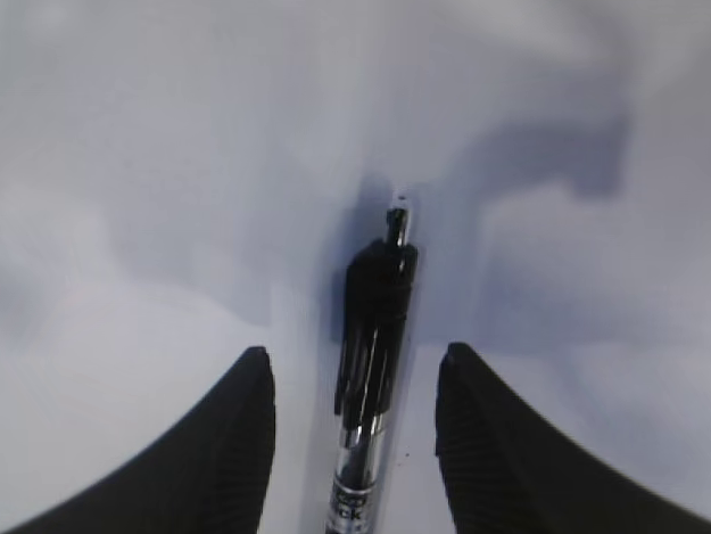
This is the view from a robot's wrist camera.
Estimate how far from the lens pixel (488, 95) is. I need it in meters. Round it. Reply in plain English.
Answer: The range from the camera to pixel (488, 95) is 0.12 m.
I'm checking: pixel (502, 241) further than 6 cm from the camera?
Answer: Yes
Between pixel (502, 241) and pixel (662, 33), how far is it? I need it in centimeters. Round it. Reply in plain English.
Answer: Between pixel (662, 33) and pixel (502, 241), the distance is 5 cm.
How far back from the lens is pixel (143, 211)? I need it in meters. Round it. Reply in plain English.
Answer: Pixel (143, 211) has a depth from the camera of 0.13 m.
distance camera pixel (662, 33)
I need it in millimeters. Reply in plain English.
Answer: Pixel (662, 33) appears at a camera distance of 115 mm.
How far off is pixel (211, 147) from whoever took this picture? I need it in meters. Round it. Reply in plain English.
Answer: In camera coordinates, pixel (211, 147) has a depth of 0.13 m.
